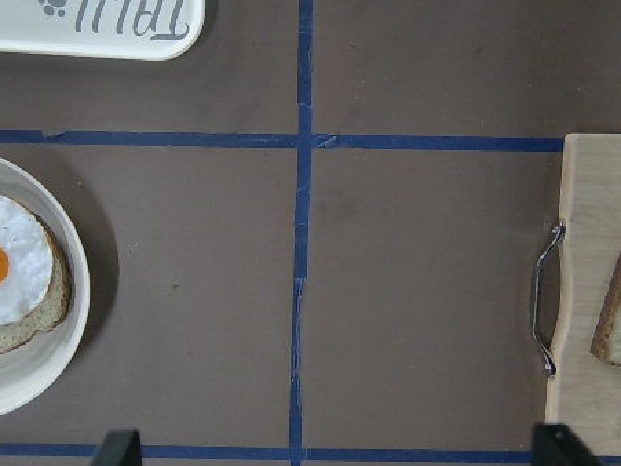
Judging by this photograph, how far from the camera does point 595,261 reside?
1.547 ft

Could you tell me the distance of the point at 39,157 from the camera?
1.497ft

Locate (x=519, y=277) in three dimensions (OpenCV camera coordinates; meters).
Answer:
(0.156, 0.033, 0.485)

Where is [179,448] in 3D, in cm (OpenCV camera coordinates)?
(-10.0, 16.5, 49.3)

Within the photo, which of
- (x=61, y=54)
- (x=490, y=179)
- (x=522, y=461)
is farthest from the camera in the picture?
(x=522, y=461)

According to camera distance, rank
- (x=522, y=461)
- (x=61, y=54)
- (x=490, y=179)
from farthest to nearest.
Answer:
(x=522, y=461) → (x=490, y=179) → (x=61, y=54)

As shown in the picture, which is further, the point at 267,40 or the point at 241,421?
the point at 241,421

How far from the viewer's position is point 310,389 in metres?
0.49

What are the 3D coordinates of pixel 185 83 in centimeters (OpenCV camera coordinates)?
(-9.0, -10.7, 45.4)

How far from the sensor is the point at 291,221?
1.548 feet

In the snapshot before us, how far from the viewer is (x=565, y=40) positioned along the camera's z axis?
1.514 feet

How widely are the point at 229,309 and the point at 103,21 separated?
22.7 centimetres

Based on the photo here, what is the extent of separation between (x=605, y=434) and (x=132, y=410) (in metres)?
0.35

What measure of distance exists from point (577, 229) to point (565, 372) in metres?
0.11

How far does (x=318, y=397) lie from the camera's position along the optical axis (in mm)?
492

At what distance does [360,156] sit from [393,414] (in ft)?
0.65

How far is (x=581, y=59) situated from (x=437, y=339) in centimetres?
22.9

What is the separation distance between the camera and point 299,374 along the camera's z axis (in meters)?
0.49

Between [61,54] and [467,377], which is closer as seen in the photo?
[61,54]

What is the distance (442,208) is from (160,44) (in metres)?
0.24

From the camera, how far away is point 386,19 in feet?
1.49

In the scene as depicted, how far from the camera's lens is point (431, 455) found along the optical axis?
19.76 inches
